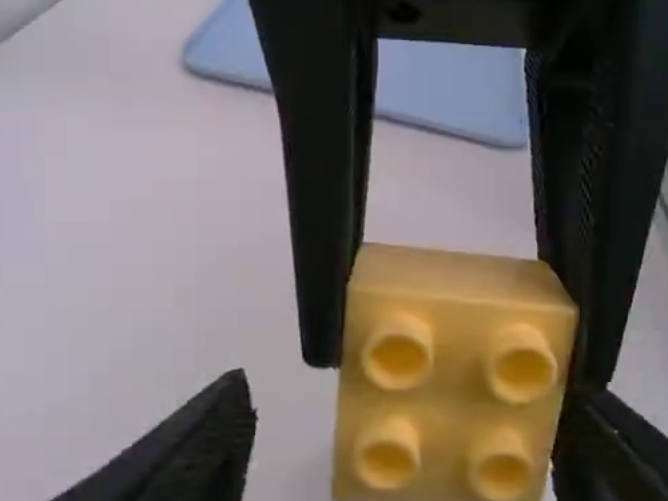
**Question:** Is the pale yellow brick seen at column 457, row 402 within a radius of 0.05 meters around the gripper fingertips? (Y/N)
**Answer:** Y

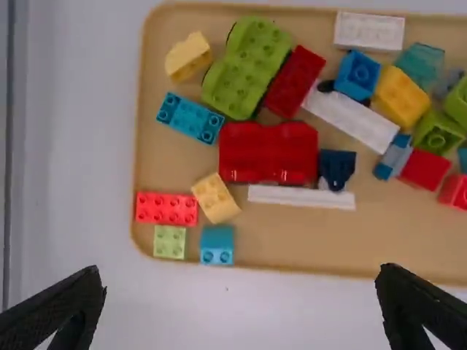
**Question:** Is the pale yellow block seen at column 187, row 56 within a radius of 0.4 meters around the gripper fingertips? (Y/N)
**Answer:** Y

